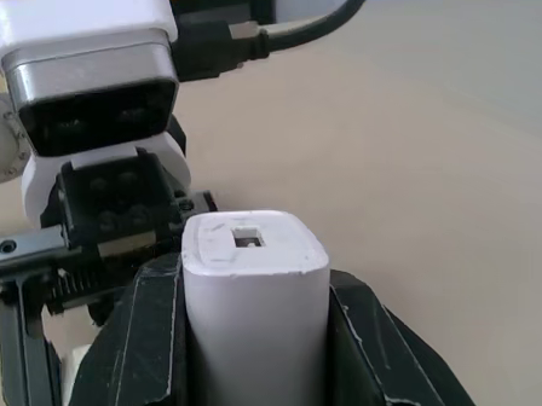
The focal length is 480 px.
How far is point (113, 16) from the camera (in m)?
0.113
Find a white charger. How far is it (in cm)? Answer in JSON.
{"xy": [254, 326], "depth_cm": 6.8}
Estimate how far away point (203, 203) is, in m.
0.158
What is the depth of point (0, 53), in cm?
10.9
